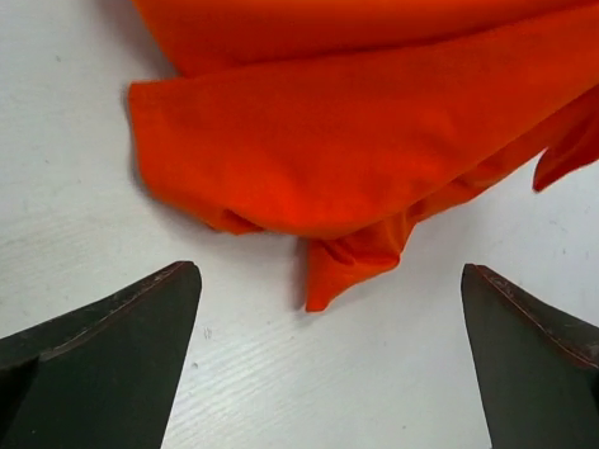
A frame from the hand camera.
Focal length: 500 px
the cloth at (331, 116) camera distance:
29.6cm.
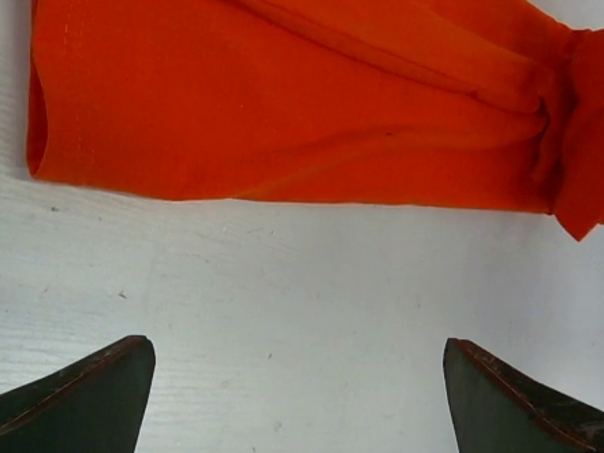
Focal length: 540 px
the cloth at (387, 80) camera distance:
31.6cm.
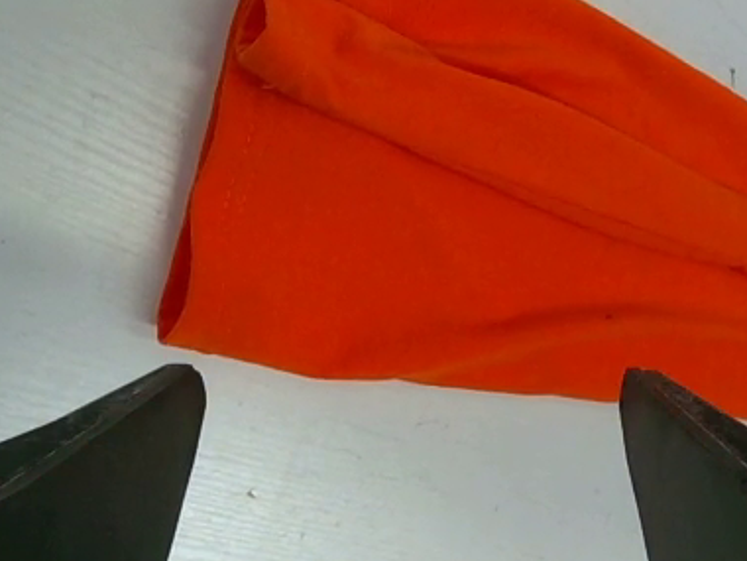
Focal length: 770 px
the cloth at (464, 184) camera distance:
30.7cm.
